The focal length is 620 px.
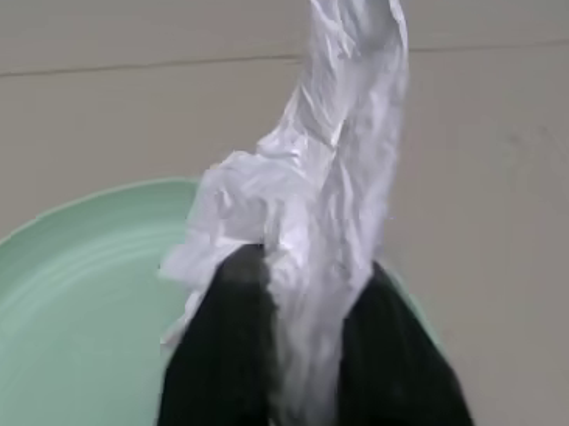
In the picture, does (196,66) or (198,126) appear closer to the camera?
(198,126)

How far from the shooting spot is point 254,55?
0.38m

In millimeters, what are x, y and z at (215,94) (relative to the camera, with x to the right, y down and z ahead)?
(-41, -70, 355)

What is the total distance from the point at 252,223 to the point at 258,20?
31.6cm

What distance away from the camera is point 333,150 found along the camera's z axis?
11.9 centimetres

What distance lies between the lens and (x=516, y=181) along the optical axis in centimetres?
30.3

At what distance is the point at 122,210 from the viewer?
0.25 meters

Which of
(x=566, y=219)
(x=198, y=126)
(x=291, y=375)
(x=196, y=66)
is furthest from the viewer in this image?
(x=196, y=66)

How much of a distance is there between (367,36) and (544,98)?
0.855ft

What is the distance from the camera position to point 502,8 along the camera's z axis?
16.22 inches

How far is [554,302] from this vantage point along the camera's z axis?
0.26 m

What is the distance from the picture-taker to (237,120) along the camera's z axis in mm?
338

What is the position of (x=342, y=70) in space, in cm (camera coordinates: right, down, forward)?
(1.1, -2.8, 12.2)

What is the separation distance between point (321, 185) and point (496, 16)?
339mm

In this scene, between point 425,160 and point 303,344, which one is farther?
point 425,160

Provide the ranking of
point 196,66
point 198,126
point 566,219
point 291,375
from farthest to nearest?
point 196,66 → point 198,126 → point 566,219 → point 291,375

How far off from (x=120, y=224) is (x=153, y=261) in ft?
0.07

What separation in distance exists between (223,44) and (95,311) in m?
0.22

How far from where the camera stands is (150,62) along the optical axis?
1.243 feet

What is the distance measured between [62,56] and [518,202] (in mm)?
288

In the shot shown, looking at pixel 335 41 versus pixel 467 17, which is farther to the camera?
pixel 467 17

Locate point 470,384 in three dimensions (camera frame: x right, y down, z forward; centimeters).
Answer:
(6.8, 6.3, 23.2)

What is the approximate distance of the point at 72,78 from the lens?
0.37m
